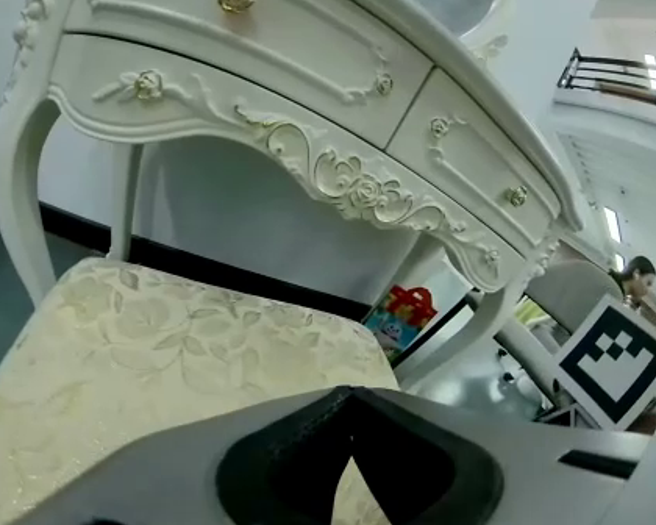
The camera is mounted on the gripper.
The z-distance from the camera to pixel (385, 310) is 29.9 in.
For pixel (561, 202) versus the white carved dressing table at (316, 80), closer to the camera is the white carved dressing table at (316, 80).
The photo places pixel (302, 294) at a depth of 34.6 in.
In the real scene, pixel (144, 347) and the white carved dressing table at (316, 80) are separated by 10.6 in, point to point.
distance from pixel (385, 310) to pixel (377, 247) is roughly 8.9 in
From the lens, pixel (534, 107) is about 23.2 in away.
Pixel (144, 347) appears at a camera distance of 5.3 in.
The depth of pixel (377, 247) is 32.7 in.
